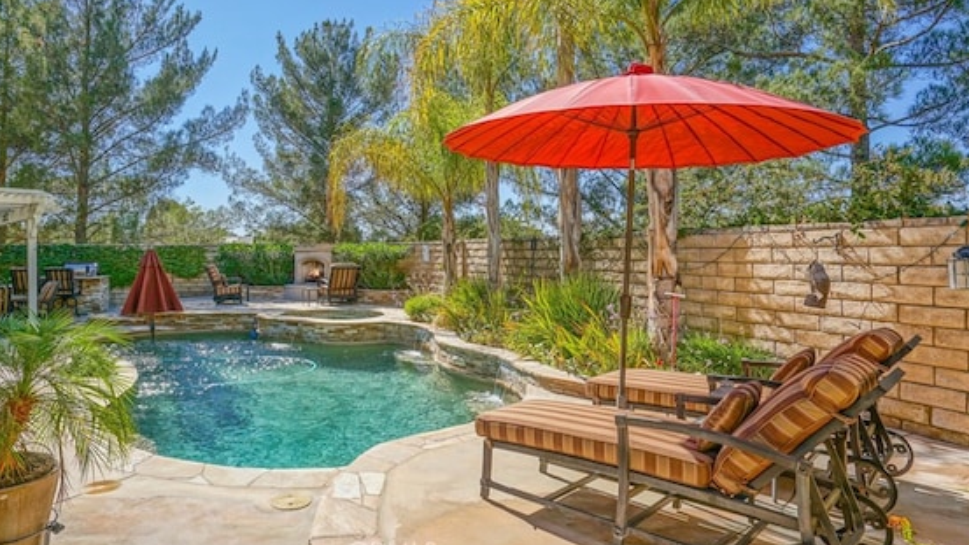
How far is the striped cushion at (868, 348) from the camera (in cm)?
257.2
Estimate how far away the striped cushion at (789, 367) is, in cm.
322.5
